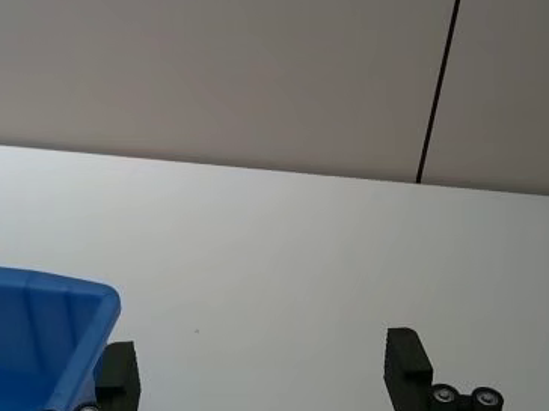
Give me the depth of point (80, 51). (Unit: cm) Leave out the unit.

52.7

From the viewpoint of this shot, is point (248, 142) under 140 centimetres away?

Yes.

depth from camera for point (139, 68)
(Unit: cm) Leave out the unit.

53.2

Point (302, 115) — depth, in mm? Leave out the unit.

545

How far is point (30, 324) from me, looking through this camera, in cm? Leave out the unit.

32.4

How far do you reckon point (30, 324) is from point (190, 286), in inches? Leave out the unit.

5.0

